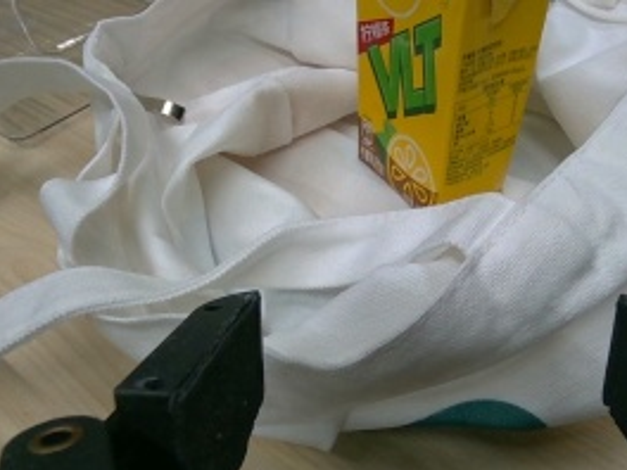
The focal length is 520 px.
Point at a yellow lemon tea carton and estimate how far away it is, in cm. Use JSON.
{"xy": [450, 96], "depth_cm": 18.1}
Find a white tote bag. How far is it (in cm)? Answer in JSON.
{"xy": [545, 274], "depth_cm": 12.7}
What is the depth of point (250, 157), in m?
0.26
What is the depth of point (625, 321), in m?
0.09
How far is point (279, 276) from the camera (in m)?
0.17
